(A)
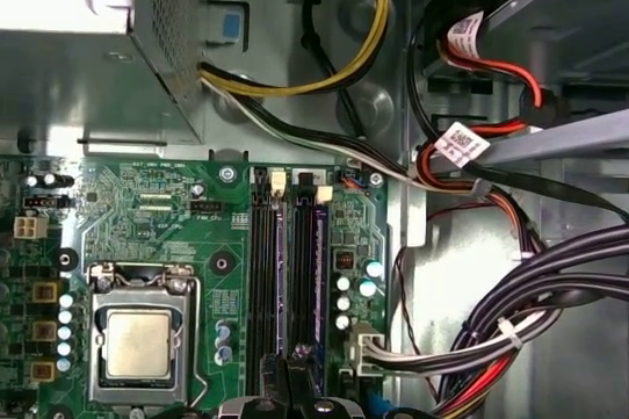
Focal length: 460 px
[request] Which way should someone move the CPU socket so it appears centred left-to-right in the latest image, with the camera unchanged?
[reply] Right
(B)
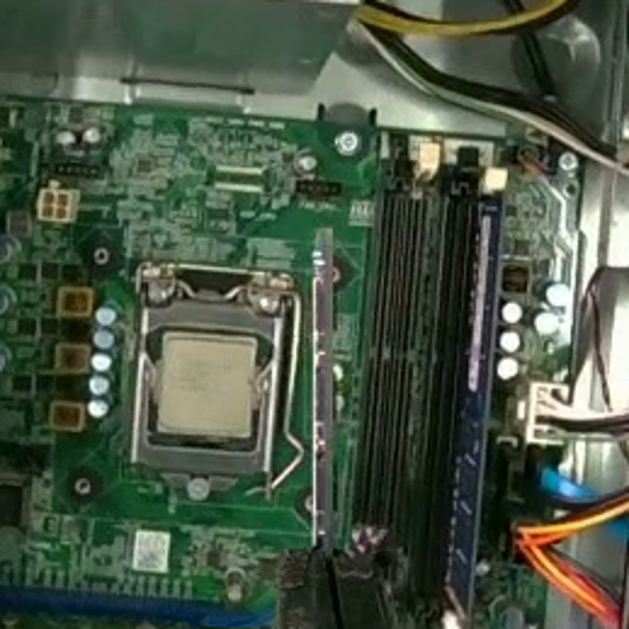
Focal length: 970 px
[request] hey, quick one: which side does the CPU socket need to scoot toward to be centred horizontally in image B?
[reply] Right
